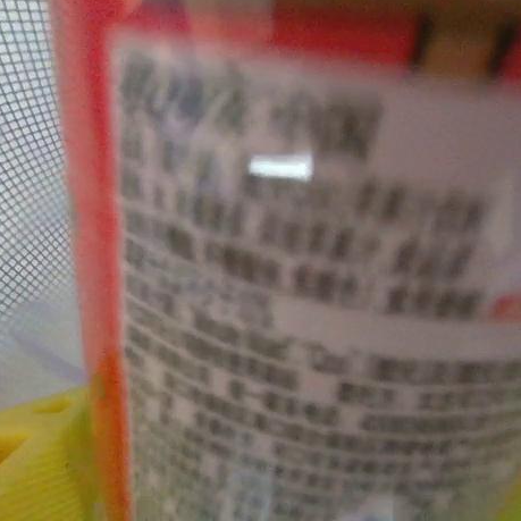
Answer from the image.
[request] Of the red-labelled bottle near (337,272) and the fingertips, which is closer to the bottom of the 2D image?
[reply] the fingertips
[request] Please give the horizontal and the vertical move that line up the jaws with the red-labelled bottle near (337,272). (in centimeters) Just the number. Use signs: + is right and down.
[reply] [0.7, -4.8]
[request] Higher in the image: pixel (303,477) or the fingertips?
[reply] the fingertips
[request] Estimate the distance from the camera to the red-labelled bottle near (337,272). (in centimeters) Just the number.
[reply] 5.0
